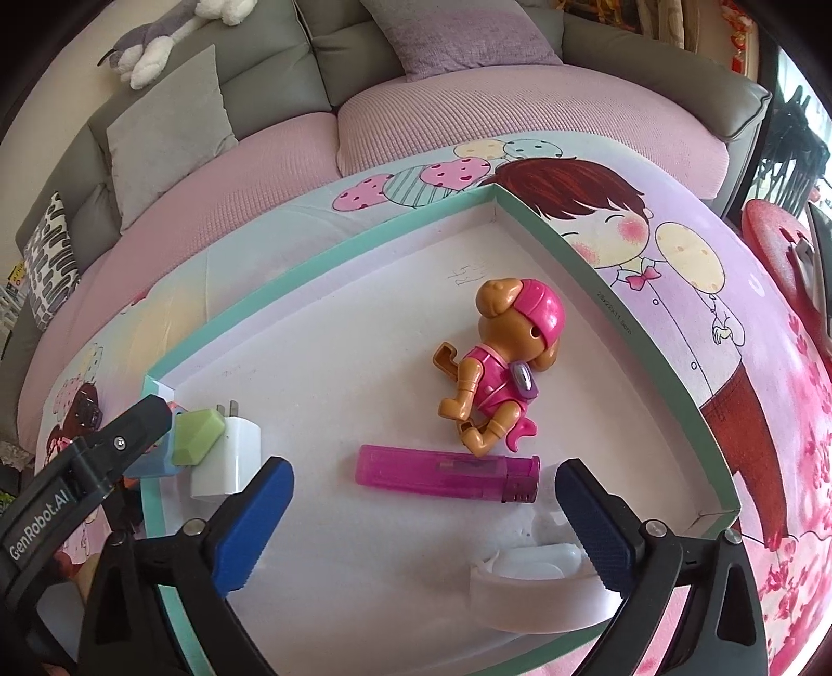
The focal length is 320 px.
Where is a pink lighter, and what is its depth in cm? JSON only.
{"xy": [446, 473], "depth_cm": 12.8}
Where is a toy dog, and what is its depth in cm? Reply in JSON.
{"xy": [498, 364], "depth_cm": 12.9}
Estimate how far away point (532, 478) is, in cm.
11.9
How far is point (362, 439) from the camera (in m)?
0.151
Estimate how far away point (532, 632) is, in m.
0.068
